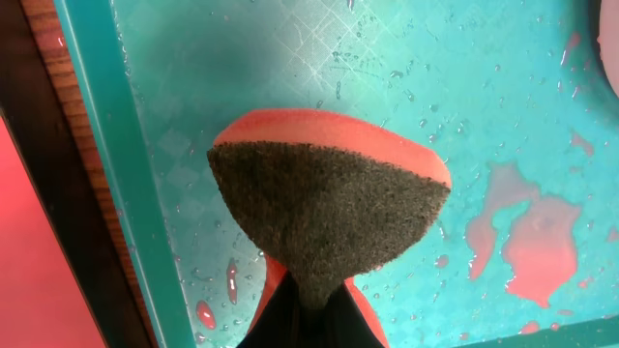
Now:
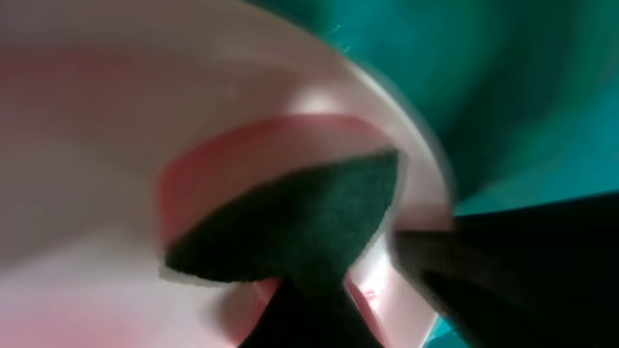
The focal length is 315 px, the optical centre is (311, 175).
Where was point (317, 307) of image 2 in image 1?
on the gripper
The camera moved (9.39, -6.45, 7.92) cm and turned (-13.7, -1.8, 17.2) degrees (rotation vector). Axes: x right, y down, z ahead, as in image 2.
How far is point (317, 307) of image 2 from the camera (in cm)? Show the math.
In image 1: it moves with the camera, so can't triangulate
Depth by eye ≈ 7.1 cm
